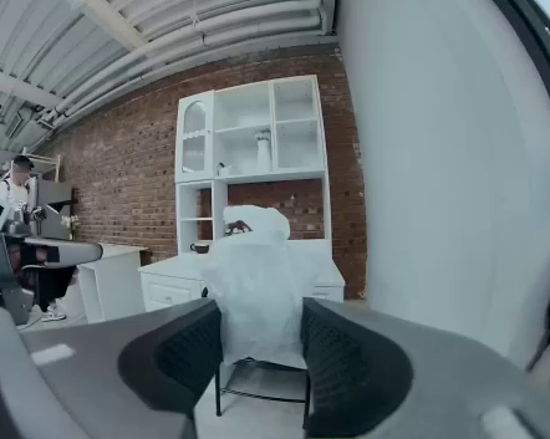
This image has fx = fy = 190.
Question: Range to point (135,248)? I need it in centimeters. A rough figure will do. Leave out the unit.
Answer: 151

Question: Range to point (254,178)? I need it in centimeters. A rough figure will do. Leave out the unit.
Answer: 120

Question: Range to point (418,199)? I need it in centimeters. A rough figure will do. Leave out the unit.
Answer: 66

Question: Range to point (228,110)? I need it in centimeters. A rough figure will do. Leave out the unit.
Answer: 131

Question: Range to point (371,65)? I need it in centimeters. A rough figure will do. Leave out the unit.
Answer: 82

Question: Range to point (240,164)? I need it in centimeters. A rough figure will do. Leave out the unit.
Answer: 134

